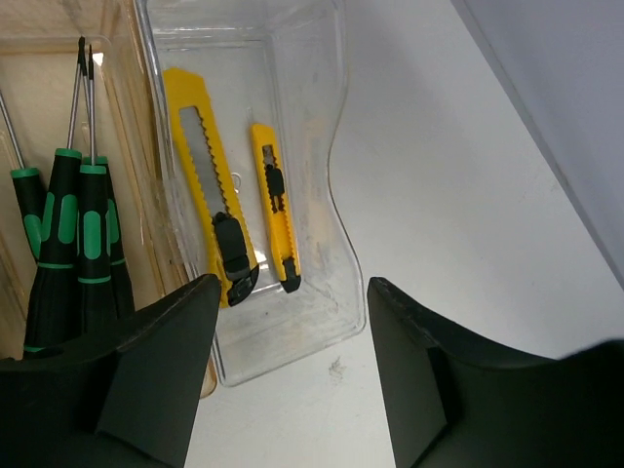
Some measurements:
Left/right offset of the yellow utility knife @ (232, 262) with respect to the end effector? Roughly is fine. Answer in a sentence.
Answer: It comes to 0.04 m to the left.
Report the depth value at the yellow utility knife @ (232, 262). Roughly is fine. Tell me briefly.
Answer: Close to 0.21 m.
